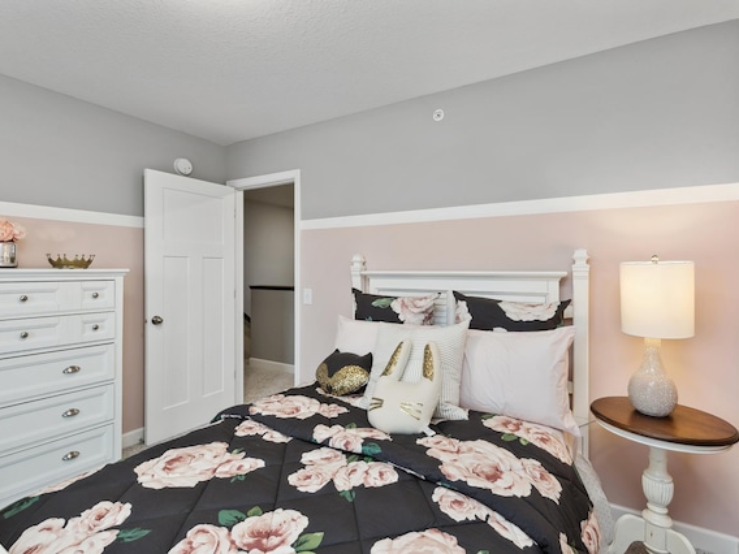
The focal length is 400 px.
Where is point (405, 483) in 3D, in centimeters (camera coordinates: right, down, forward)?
(11, 62, 118)

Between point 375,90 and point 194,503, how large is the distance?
7.84 ft

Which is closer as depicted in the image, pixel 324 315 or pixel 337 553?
pixel 337 553

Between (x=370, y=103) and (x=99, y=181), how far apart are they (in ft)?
6.52

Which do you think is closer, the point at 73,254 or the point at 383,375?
the point at 383,375

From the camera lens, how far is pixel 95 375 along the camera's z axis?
2.46 metres

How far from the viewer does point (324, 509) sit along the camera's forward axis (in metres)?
1.05

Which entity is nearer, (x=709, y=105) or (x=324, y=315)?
(x=709, y=105)

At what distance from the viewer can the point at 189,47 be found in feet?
6.87

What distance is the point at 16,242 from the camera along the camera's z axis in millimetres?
2368

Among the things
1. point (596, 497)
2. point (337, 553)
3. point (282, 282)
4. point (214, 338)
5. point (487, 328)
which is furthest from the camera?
point (282, 282)

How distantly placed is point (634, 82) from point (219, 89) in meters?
2.40

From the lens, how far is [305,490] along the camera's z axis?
3.76 feet

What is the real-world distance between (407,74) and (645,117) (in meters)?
1.29

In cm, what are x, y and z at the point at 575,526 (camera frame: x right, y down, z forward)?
(61, 73, 115)

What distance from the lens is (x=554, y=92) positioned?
7.20ft

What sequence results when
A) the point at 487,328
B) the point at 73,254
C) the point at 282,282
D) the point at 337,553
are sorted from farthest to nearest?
the point at 282,282, the point at 73,254, the point at 487,328, the point at 337,553

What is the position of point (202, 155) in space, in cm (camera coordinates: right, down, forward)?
(-146, -107, 350)

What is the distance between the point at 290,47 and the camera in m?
2.08

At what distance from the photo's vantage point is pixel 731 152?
179cm

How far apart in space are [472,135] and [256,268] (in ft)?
13.8

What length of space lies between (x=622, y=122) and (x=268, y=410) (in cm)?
224

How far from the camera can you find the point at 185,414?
3.18m
